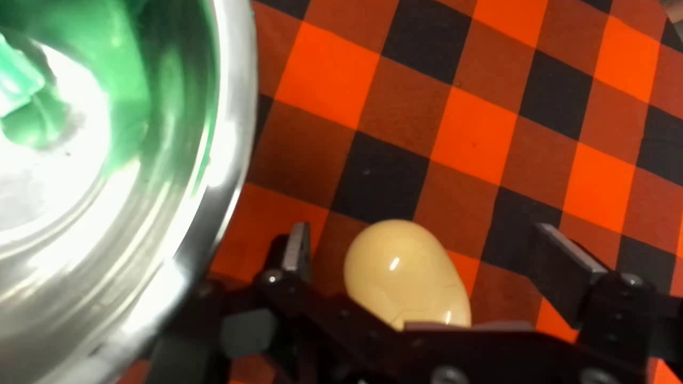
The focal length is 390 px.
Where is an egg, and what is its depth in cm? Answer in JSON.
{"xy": [406, 271], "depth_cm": 15.0}
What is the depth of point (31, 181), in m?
0.151
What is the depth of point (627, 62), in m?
0.232
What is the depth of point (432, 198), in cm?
19.5
